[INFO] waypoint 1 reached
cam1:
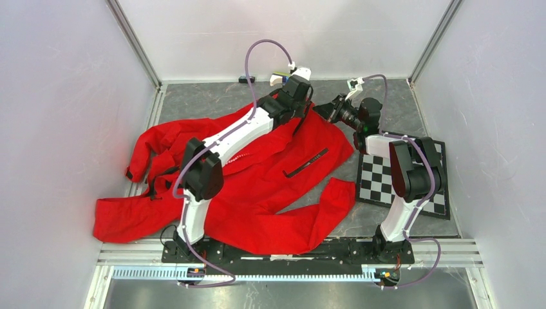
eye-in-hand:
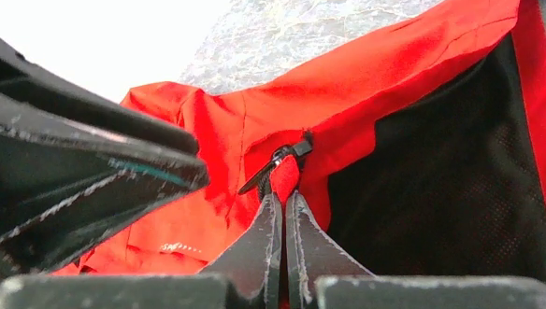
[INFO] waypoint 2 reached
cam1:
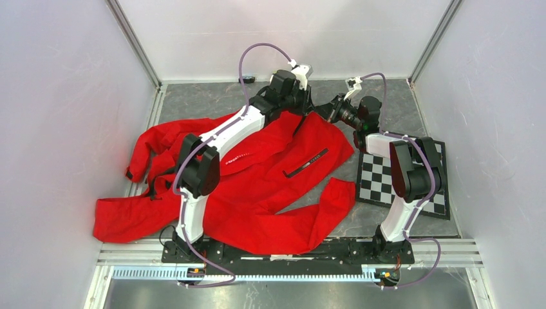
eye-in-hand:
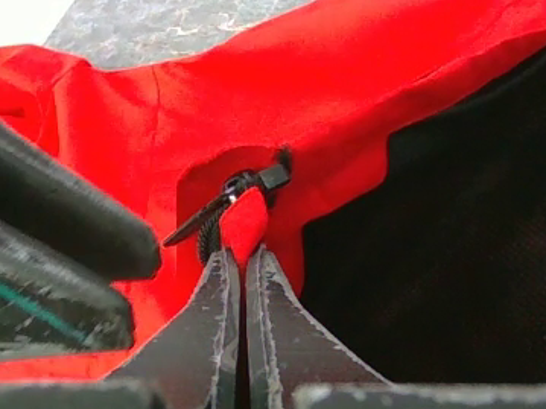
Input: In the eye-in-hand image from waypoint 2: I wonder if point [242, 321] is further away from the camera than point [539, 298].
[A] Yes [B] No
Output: [B]
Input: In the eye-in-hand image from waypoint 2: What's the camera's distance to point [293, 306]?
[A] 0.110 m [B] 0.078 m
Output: [A]
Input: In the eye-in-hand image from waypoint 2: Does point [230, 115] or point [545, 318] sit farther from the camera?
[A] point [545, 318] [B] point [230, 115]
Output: [B]
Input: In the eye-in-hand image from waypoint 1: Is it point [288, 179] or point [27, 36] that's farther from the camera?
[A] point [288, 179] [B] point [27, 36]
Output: [B]
